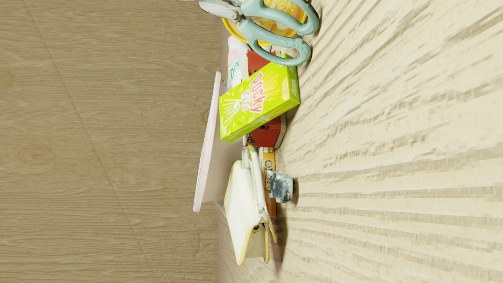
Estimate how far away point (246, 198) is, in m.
0.70
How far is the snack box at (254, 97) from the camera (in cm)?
68.4
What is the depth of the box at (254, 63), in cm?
77.6
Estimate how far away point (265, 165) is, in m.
0.82
